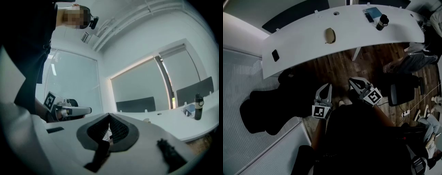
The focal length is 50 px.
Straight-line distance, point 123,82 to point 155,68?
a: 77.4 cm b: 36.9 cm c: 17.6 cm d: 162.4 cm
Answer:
a
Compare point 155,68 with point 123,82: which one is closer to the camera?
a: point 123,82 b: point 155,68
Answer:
b
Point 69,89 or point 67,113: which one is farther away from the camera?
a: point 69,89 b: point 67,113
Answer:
a
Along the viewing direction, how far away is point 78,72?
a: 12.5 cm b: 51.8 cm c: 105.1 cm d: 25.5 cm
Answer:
c
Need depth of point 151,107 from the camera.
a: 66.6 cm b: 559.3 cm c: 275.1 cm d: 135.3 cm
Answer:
a
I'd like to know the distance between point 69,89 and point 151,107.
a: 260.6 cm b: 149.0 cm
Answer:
b
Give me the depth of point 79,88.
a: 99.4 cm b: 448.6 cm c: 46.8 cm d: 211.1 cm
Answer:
a
